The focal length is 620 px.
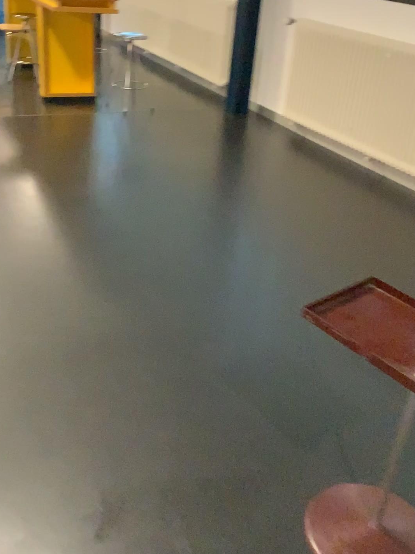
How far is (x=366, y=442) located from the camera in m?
1.96

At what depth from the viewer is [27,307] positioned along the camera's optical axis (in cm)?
244

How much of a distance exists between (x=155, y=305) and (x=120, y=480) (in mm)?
934

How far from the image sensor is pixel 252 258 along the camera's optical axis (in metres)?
2.98

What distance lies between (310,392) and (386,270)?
1078mm

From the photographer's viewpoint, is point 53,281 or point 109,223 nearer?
point 53,281

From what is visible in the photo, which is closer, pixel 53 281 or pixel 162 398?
pixel 162 398

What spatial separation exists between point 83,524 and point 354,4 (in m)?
3.89

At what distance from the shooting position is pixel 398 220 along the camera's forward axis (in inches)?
142

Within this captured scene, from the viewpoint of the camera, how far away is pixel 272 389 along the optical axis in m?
2.13

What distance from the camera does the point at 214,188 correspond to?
3.78 m

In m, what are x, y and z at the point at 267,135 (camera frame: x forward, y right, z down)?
(4.88, 0.47, -1.12)

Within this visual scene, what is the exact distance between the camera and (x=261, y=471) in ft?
5.92

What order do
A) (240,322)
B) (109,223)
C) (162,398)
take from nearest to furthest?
(162,398), (240,322), (109,223)

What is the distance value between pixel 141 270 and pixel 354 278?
3.24ft

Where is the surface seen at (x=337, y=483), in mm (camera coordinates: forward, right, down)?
(1787, 367, 584)

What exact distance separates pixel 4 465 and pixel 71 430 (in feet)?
0.72

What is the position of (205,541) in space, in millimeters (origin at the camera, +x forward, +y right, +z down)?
(1581, -5, 665)

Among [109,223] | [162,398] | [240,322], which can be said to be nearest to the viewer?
[162,398]

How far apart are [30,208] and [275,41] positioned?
2714 mm

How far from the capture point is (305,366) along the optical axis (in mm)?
2275

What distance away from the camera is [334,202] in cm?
375

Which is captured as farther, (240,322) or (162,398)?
(240,322)
